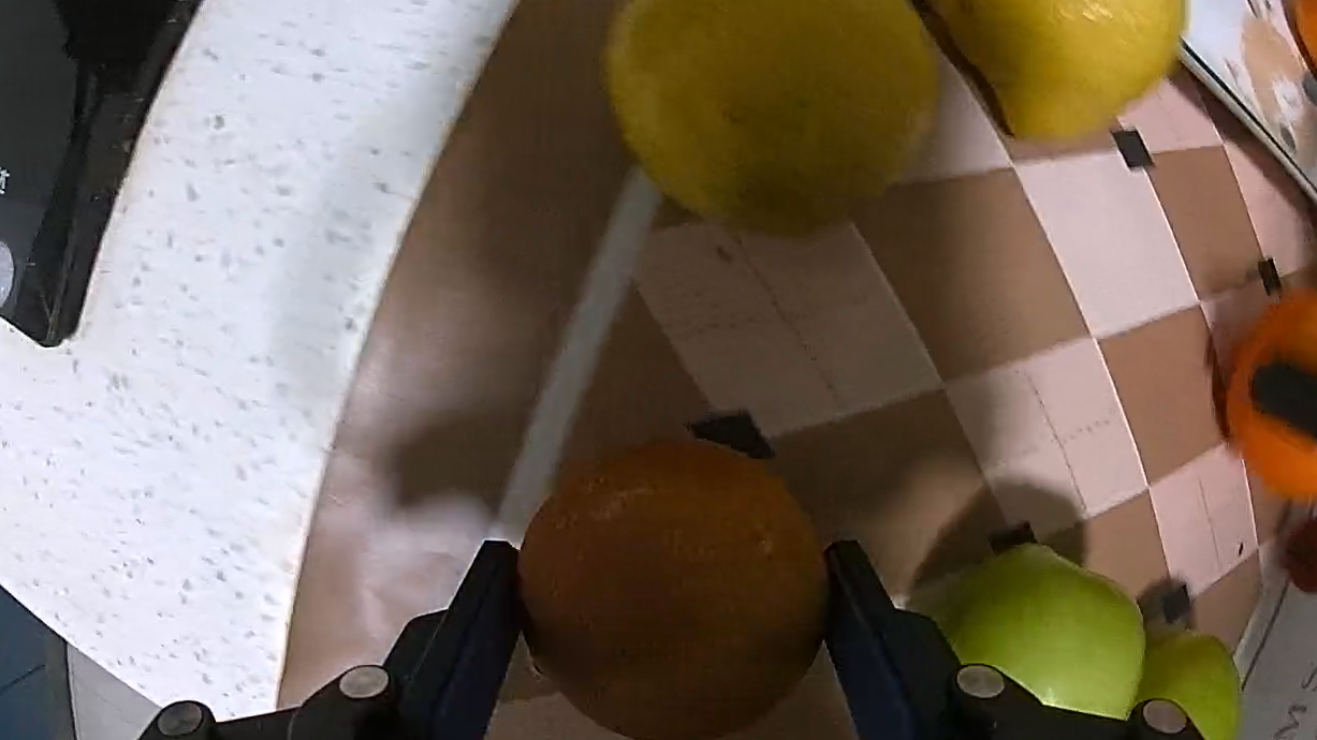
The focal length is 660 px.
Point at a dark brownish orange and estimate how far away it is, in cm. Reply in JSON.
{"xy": [672, 587], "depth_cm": 9.0}
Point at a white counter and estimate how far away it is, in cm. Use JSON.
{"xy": [234, 190], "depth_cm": 11.3}
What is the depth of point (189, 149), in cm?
11.1
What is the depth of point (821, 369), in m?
0.128
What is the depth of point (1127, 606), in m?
0.102
